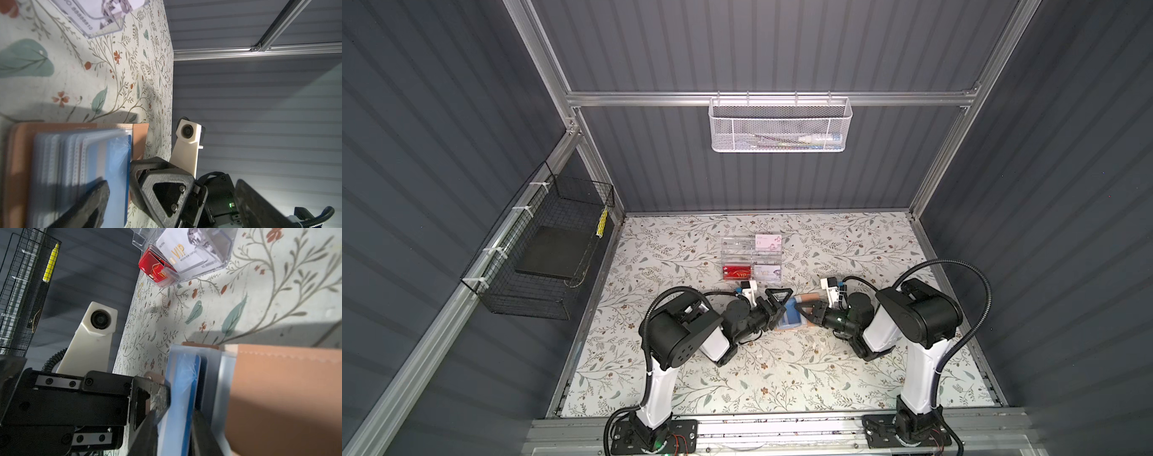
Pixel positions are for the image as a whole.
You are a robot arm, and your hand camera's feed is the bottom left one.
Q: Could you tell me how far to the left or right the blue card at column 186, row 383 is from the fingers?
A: Right 0.9 cm
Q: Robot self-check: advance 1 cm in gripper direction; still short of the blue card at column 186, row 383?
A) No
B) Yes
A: B) Yes
